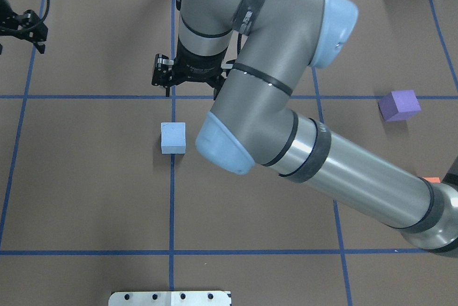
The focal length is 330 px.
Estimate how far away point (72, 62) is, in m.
0.935
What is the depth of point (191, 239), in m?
0.767
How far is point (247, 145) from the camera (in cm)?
36.0
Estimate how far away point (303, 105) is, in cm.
89.7
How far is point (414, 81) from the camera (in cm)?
92.7
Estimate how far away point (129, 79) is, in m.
0.920
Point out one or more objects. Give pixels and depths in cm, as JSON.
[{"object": "purple foam block", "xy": [397, 105], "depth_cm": 83.5}]
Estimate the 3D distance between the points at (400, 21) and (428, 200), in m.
0.804
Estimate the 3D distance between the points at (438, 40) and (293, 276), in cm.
82.6
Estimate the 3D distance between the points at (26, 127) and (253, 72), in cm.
70.4
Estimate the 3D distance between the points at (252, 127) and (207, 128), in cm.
5.1
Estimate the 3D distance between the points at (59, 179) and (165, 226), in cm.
29.0
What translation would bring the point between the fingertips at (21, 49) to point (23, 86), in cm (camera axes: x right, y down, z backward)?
-10.1, 4.2, -21.9
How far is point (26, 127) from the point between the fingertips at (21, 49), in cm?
24.9
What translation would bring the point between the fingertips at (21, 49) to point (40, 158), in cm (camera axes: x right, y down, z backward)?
-2.4, 23.6, -14.8
